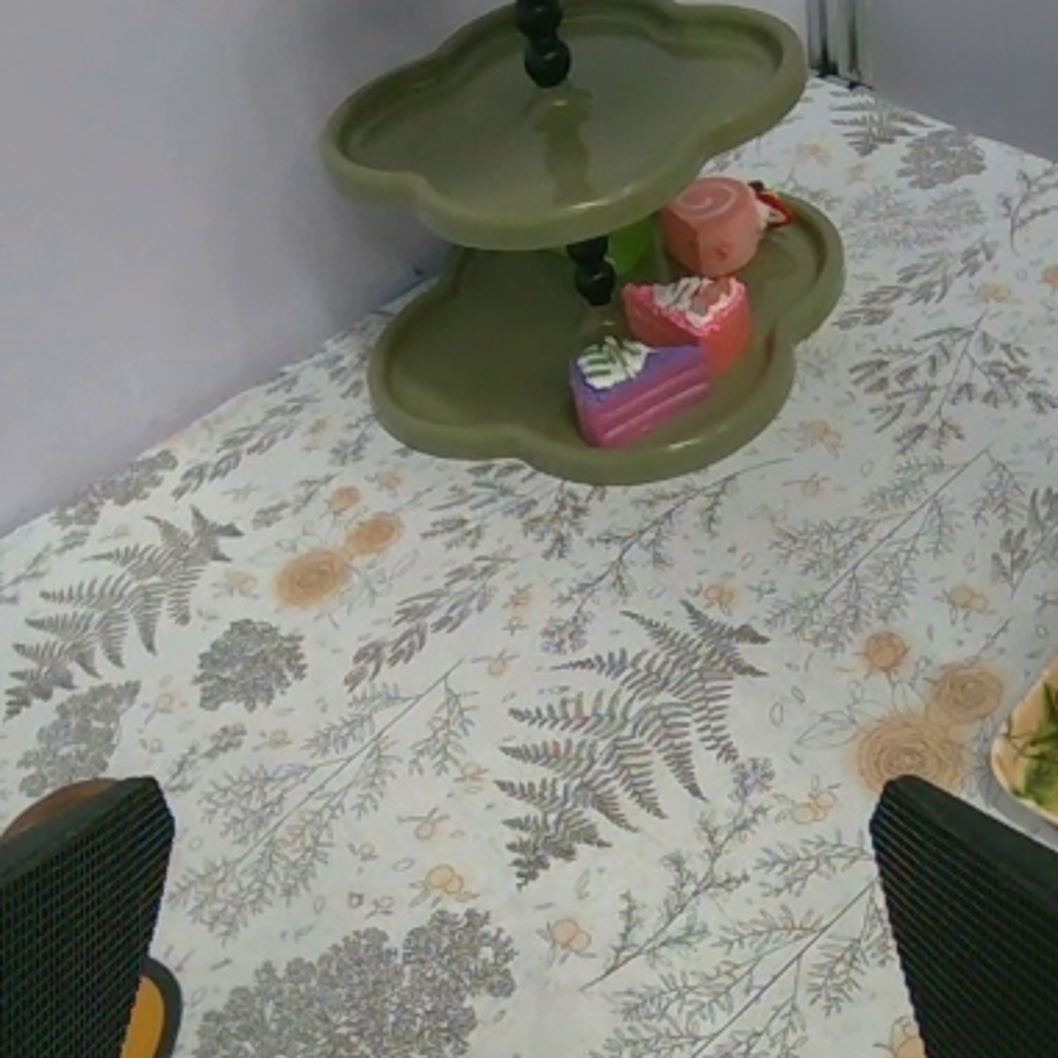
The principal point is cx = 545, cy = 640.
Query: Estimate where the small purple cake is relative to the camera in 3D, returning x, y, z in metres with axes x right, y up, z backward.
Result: [0.049, 0.132, -0.614]
